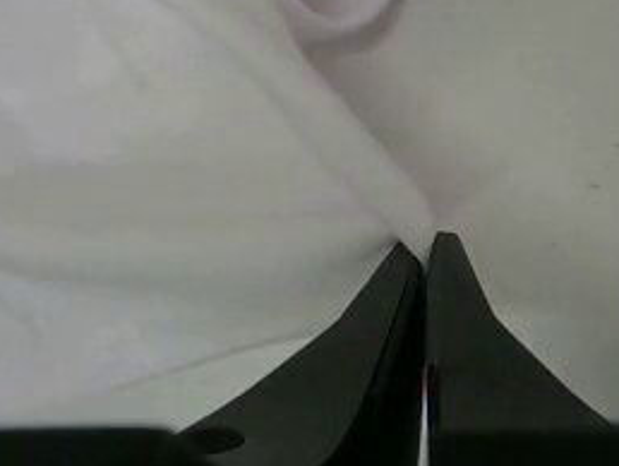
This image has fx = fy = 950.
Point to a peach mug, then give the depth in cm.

Not in the image.

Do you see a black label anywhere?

Nope.

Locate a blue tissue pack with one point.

Not in view.

